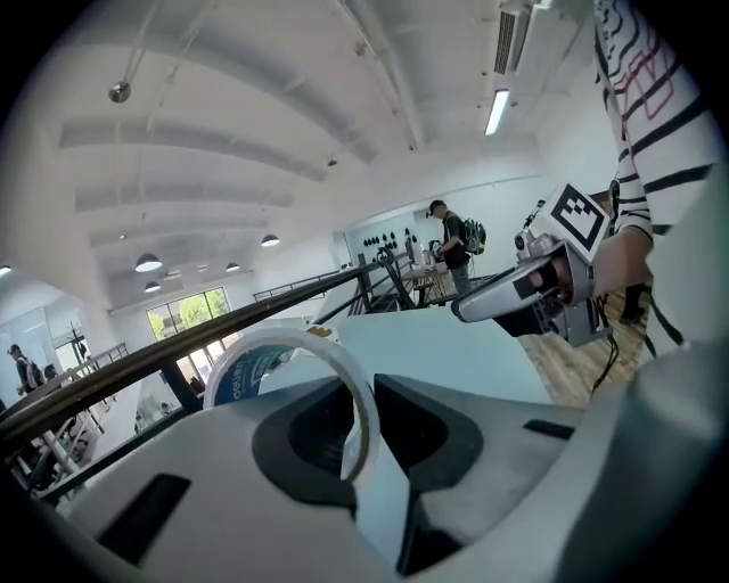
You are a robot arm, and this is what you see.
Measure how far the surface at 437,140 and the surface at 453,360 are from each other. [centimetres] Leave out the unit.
505.8
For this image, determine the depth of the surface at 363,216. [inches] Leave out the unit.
177.3
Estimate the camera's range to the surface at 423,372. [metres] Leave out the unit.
0.416
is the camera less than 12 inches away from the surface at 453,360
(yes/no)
no
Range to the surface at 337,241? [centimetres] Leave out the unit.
519.7
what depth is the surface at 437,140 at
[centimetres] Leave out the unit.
322.7
